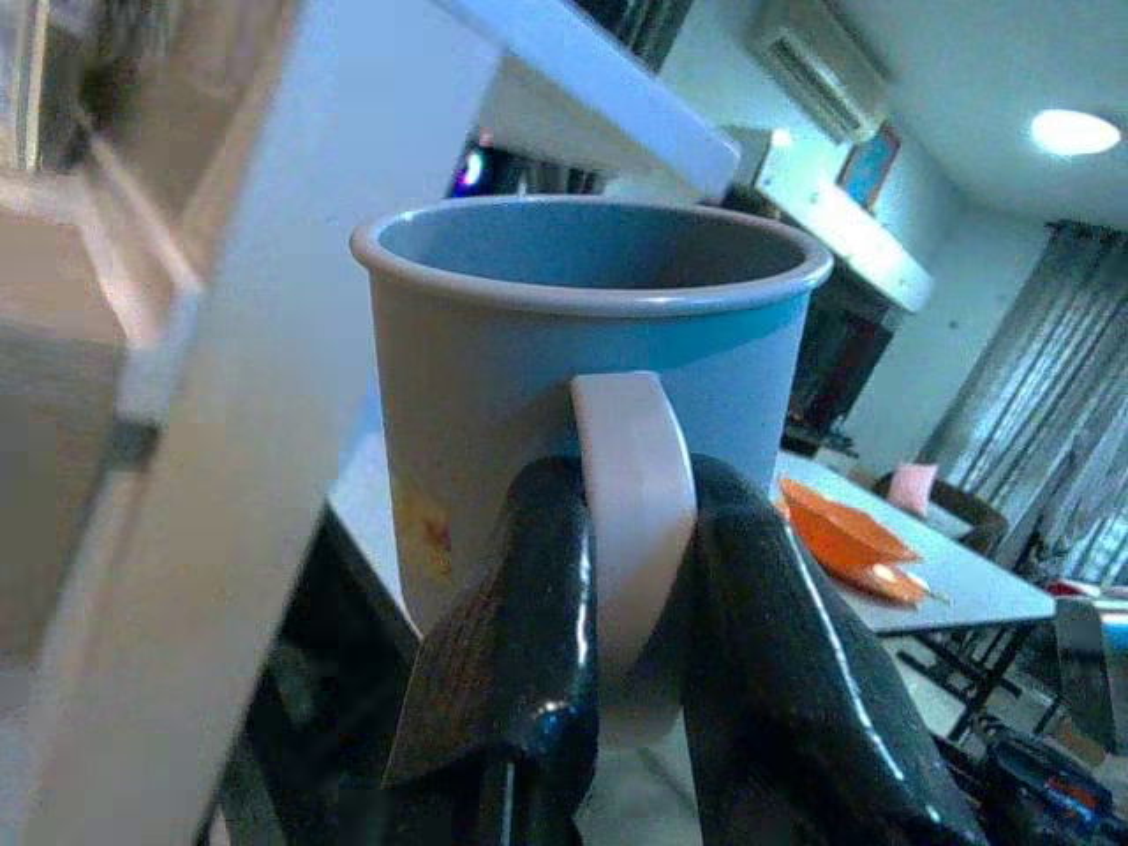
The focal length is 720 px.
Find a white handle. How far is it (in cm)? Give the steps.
Position in the image: (631, 445)
Opposite edges: (594, 529), (696, 519)
Size in pixels = sqrt((696 - 594)^2 + (529 - 519)^2) = 102 px
True size: about 1.1 cm
Distance from the camera = focal length * true size / size in pixels = 720 * 1.1 / 102 = 7.8 cm
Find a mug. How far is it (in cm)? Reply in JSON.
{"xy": [617, 333], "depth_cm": 9.3}
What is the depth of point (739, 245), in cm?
14.8
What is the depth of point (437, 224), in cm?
14.2
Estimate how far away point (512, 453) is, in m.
0.10
